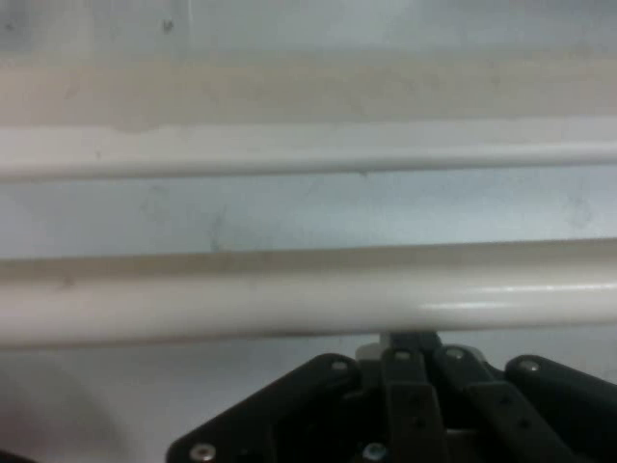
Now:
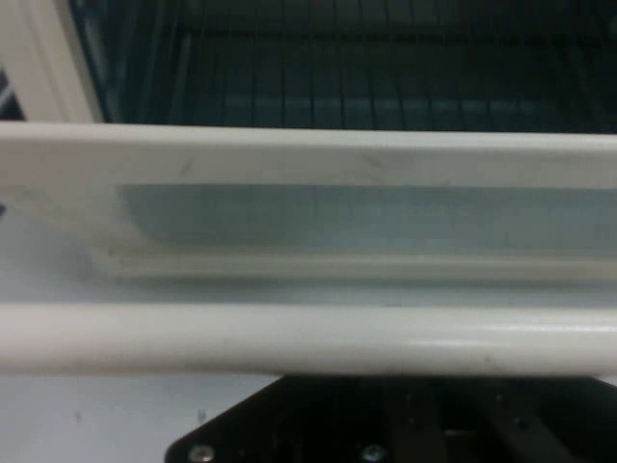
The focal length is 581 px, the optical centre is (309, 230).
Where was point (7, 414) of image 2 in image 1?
out of view
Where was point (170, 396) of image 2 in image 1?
[117, 23]
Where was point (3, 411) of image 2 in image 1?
out of view
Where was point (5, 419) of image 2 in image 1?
out of view
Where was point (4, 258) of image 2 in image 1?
out of view
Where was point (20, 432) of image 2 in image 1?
out of view
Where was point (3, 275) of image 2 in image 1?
out of view
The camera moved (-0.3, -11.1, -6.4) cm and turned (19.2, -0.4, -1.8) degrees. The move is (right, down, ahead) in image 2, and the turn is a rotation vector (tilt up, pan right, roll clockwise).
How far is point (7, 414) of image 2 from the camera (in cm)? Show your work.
Match in image 1: out of view, so can't triangulate
Depth ≈ 37.2 cm
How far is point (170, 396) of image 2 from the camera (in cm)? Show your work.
Match in image 1: (117, 23)
Lens distortion: small
Without the rotation = (117, 23) rotated by (-19.2, 0.4, 1.8) degrees = (136, 221)
Shift in y = 221 − 396 = -175 px
Pixels from centre = 221 − 230 = -9 px
Depth = (focal length × move down − pixels from centre × move ahead) ÷ shift = (581 × (-11.1) − (-9) × (-6.4)) ÷ (-175) = (-6449.1 − 57.6) ÷ (-175) = -6506.7 ÷ (-175) = 37.2 cm
